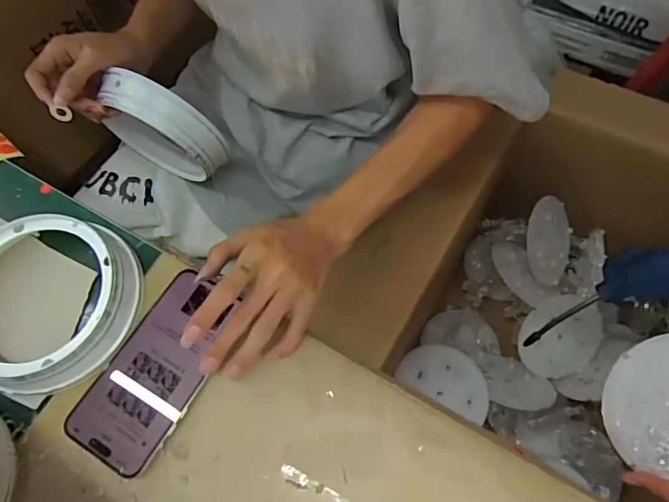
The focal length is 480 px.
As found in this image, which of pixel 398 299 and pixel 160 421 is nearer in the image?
pixel 160 421

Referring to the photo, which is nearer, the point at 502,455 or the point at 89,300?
the point at 502,455

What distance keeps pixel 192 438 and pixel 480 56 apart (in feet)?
1.200

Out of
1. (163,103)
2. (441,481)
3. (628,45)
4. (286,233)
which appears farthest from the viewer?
(628,45)

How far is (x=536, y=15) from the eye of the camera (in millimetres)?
1249

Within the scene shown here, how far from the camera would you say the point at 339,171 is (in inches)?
22.58

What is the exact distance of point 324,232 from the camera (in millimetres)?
423

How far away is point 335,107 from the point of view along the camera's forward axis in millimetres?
527

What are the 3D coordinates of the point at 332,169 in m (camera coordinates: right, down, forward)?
(-0.003, -0.098, 0.572)

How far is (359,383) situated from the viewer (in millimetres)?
384

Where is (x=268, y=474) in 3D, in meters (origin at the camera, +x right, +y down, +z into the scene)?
(-0.050, 0.169, 0.362)

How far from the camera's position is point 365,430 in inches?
14.61

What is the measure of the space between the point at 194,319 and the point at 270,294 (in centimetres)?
5.9

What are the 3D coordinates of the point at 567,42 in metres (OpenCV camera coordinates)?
(0.616, -0.551, 1.267)

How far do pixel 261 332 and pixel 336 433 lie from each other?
3.82 inches

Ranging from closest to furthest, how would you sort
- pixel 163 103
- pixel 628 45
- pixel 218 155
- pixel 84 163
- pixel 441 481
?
pixel 441 481 < pixel 163 103 < pixel 218 155 < pixel 84 163 < pixel 628 45

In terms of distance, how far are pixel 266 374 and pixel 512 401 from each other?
0.420 meters

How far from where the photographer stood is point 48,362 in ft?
1.209

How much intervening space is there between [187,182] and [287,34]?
0.863 feet

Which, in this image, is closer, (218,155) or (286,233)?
(286,233)

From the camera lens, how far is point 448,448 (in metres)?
0.363

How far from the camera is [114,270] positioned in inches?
15.59

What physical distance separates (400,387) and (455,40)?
0.267m
